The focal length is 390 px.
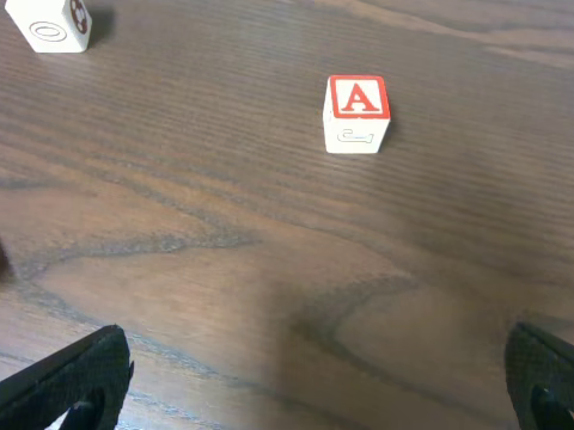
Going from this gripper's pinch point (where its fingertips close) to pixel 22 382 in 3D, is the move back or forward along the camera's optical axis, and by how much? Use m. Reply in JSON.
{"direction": "back", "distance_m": 0.025}

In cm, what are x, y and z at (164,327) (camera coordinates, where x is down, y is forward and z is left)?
(5.1, 17.7, 5.4)

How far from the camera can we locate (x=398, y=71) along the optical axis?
247mm

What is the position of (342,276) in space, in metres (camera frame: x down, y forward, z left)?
(0.030, 0.188, -0.027)

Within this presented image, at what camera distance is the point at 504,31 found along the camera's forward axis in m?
0.268

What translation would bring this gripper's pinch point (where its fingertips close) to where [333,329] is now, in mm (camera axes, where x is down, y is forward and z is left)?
(18, 83, -16)

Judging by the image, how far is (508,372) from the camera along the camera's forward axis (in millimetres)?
90

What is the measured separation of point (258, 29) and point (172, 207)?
0.139 m

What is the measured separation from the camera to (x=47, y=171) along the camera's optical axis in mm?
209

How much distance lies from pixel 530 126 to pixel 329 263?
158 mm

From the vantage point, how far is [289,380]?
0.169m

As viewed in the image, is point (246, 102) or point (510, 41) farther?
point (510, 41)

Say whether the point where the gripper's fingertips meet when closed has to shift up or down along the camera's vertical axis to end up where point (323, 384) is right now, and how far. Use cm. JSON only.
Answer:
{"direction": "down", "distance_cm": 3.9}

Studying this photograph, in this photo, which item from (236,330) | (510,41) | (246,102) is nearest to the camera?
(236,330)

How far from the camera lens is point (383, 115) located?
0.630 ft

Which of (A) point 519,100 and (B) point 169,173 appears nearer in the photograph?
(B) point 169,173

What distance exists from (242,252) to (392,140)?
109 millimetres

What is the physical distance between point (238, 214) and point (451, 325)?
4.62 inches

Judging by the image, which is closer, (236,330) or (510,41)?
(236,330)

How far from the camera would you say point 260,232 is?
0.197 meters

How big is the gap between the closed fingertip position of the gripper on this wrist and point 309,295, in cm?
9.0

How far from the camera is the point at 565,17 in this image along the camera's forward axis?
27.7 centimetres

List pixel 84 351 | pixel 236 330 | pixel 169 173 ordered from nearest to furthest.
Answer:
pixel 84 351
pixel 236 330
pixel 169 173

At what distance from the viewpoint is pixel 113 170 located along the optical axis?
0.211 meters

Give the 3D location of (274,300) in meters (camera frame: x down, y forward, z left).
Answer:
(0.040, 0.183, 0.006)

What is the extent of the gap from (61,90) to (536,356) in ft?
0.855
